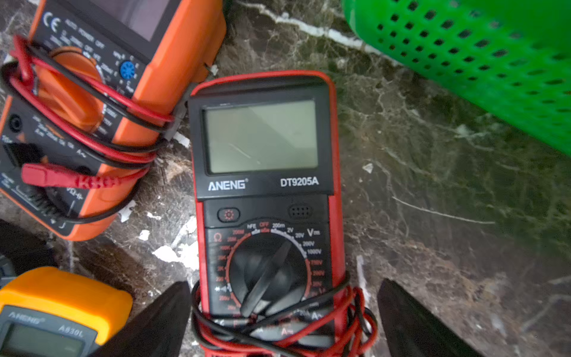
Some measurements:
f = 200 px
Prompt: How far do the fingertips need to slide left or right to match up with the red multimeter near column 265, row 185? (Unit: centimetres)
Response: The lateral move that lines the hand up with the red multimeter near column 265, row 185 is 1.1 cm to the left.

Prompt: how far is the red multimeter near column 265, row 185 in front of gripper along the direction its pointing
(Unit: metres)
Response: The remaining forward travel before the fingers are even with the red multimeter near column 265, row 185 is 0.036 m.

